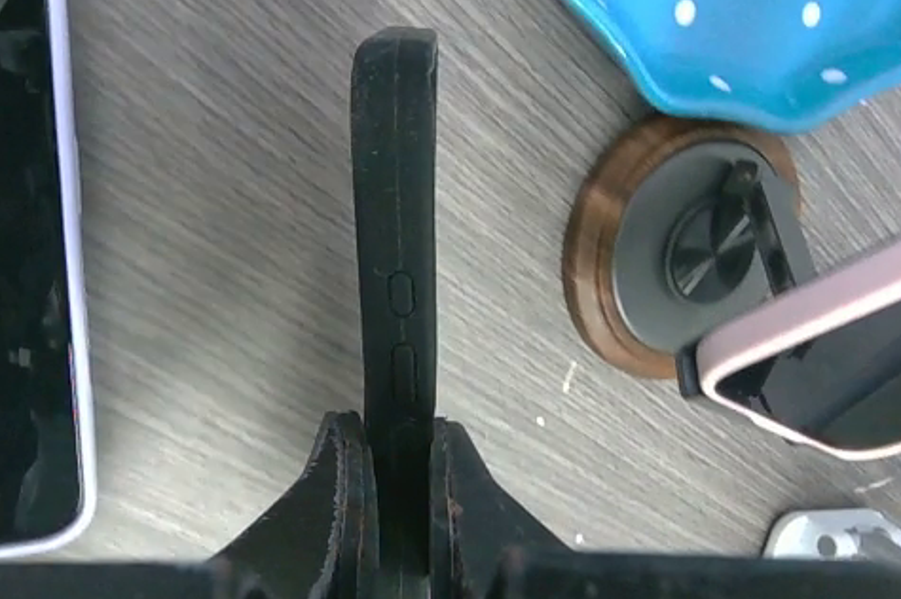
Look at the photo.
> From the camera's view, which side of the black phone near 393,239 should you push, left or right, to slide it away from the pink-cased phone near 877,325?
Right.
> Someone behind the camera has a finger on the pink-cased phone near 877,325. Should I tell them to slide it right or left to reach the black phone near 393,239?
Left.
